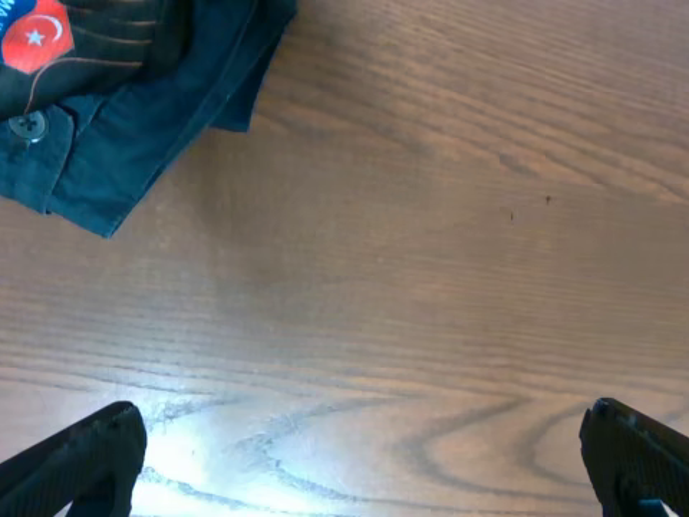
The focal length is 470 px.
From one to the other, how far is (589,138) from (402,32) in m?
0.183

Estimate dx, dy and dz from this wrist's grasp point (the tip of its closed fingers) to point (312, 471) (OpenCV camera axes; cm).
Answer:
(-2.5, 11.3, 22.7)

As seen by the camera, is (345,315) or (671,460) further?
(345,315)

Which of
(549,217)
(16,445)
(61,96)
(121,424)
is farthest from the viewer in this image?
(549,217)

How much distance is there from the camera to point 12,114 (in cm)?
21.2

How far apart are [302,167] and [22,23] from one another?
0.169 meters

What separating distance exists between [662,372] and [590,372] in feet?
0.262

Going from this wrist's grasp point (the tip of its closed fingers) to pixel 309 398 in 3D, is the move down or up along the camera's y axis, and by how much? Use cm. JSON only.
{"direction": "down", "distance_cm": 6.3}

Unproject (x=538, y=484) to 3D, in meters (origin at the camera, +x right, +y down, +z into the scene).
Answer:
(0.157, 0.182, 0.366)

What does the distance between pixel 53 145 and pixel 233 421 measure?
19.3 centimetres

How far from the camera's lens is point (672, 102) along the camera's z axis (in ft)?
1.356

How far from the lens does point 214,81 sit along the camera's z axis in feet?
0.849

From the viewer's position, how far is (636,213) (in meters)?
0.398

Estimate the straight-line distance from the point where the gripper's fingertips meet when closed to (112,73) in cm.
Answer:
20.5

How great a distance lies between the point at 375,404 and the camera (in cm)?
33.4

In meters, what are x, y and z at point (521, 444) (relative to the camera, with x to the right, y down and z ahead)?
(0.141, 0.148, 0.363)

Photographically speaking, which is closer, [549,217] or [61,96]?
[61,96]

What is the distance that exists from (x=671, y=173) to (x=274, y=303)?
37.4cm

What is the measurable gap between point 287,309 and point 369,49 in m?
0.198

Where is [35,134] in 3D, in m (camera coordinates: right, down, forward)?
(-0.146, -0.059, 0.225)

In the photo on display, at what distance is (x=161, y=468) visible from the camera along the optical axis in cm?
29.8

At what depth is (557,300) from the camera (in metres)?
0.375

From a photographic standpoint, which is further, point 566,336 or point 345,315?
point 566,336

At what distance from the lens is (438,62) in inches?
13.96

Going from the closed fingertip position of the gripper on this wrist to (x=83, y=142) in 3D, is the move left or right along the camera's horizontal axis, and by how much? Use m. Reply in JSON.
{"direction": "left", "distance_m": 0.133}

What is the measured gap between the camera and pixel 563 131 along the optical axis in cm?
38.2

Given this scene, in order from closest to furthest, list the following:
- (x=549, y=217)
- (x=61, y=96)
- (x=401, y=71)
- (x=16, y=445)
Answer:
(x=61, y=96) → (x=16, y=445) → (x=401, y=71) → (x=549, y=217)
